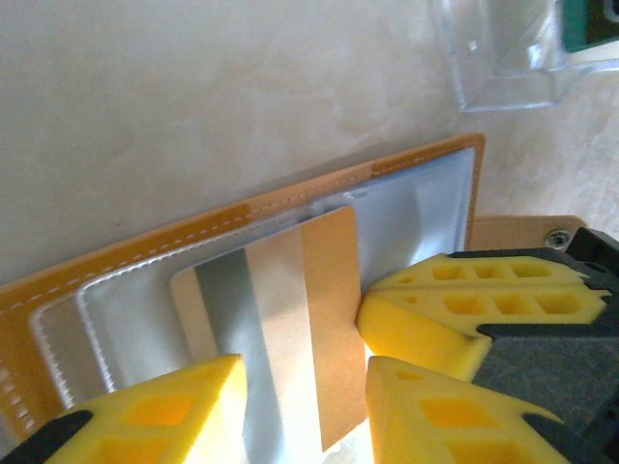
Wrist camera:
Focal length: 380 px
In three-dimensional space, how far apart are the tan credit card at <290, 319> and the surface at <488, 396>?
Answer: 53 mm.
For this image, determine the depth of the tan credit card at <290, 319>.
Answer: 105 mm.
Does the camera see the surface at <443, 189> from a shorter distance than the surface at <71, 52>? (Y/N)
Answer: N.
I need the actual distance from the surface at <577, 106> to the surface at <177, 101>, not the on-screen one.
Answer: 236 mm.
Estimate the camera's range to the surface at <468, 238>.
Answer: 158 mm.
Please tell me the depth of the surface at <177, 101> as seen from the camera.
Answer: 77 mm.
